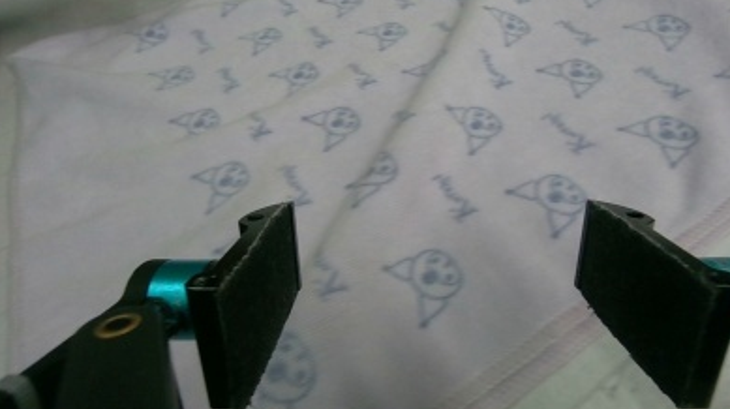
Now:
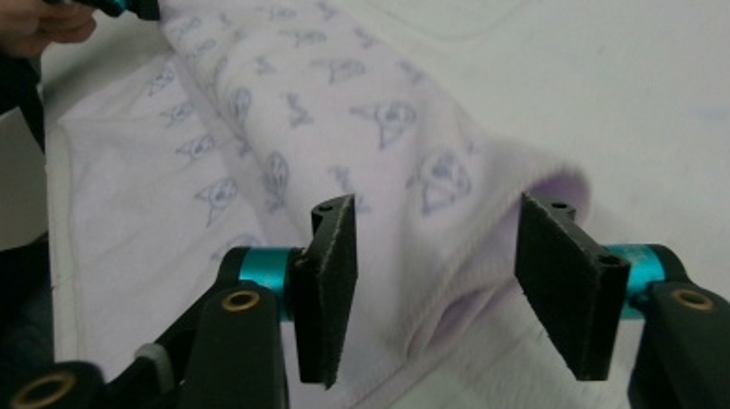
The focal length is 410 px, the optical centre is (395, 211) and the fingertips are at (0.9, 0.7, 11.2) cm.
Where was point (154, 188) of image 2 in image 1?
[137, 158]
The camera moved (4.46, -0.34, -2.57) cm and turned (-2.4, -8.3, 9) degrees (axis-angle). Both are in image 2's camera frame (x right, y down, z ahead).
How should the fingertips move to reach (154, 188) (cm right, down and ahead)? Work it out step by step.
In image 1: (137, 158)
Lens distortion: small
With the camera's turn undone = (137, 158) rotated by (2.4, 8.3, -9) degrees = (207, 179)
Disparity in x = 207 - 154 = 53 px
Pixels from centre = 207 - 395 = -188 px
Depth = (focal length · move right - pixels from centre · move ahead) / disparity = (410 · 4.46 - (-188) · (-2.57)) / 53 = (1828.6 - 483.16) / 53 = 1345.44 / 53 = 25.4 cm
Right of the camera = (x - centre x) · depth / focal length = (154 - 395) · 25.4 / 410 = -14.9 cm
Down from the camera = (y - centre y) · depth / focal length = (188 - 211) · 25.4 / 410 = -1.4 cm
Offset = (right, down, depth) - fingertips = (-14.9, -1.4, 25.4) - (0.9, 0.7, 11.2) = (-15.8, -2.1, 14.2) cm
Between the fingers? no
